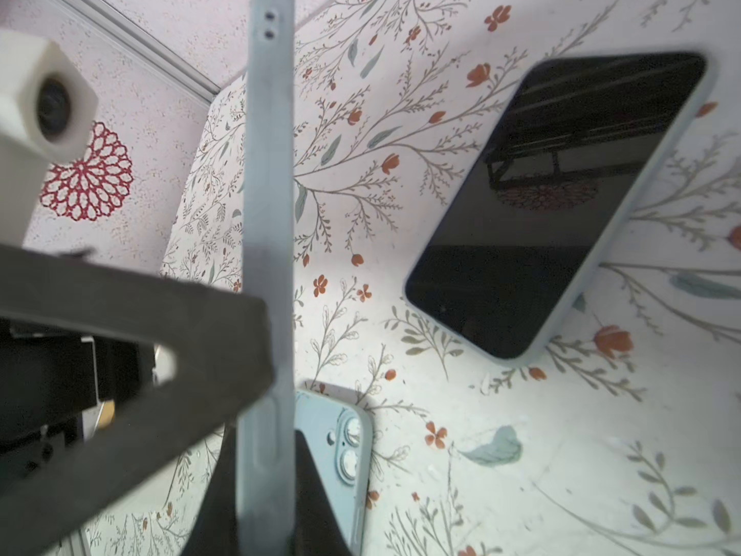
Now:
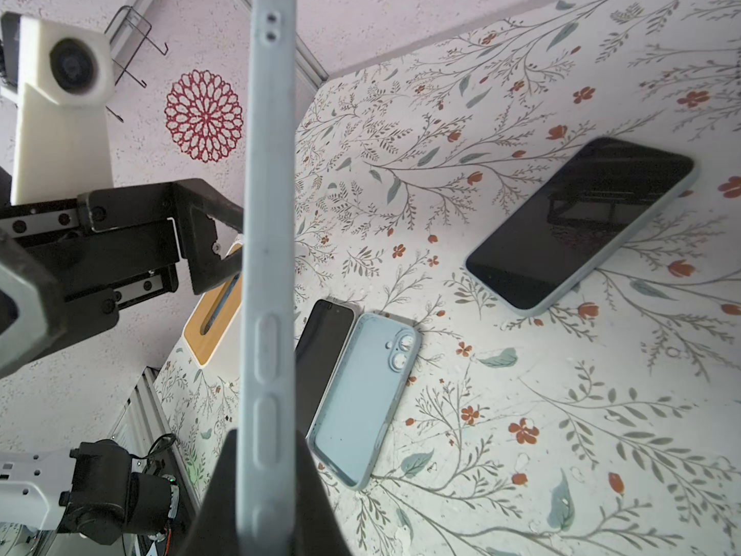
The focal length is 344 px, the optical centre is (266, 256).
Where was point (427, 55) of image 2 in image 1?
[308, 33]
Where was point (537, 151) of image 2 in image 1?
[459, 107]
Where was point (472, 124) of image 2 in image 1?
[371, 96]
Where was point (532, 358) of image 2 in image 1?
[547, 444]
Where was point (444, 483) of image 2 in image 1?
out of view
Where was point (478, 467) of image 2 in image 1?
out of view
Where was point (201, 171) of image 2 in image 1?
[91, 232]
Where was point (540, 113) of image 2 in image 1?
[449, 58]
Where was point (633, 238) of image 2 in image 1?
[645, 201]
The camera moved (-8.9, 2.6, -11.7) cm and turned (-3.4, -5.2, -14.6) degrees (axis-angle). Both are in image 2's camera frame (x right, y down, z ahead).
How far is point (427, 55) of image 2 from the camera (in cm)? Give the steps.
Match in image 1: (308, 33)
Lens distortion: small, but non-square pixels can throw off triangulation
Estimated depth ≈ 53.5 cm
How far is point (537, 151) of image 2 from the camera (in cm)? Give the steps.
Match in image 1: (459, 107)
Lens distortion: small, but non-square pixels can throw off triangulation
Estimated depth ≈ 33.5 cm
